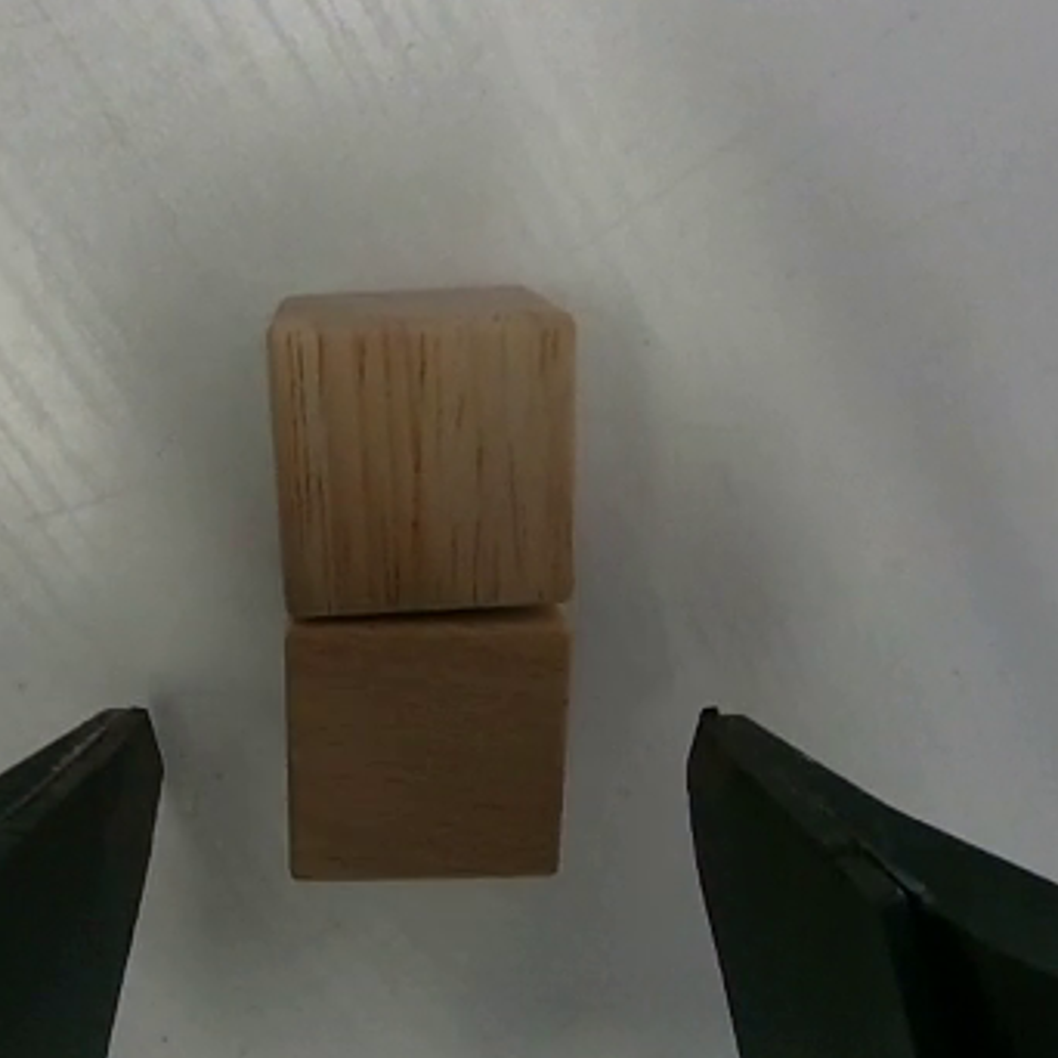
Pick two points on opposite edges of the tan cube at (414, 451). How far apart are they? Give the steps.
Real size ≈ 2.9 cm
Edge pixels: (277, 458), (574, 444)
Size in pixels = √((574 - 277)² + (458 - 444)²) = 297 px
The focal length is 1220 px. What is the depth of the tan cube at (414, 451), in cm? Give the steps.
Depth = focal length · real size / size in pixels = 1220 · 2.9 / 297 = 11.9 cm
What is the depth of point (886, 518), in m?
0.154
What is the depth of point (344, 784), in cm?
12.9
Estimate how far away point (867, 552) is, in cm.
15.6
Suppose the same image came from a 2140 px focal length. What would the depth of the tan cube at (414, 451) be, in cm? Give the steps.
Depth = focal length · real size / size in pixels = 2140 · 2.9 / 297 = 20.9 cm
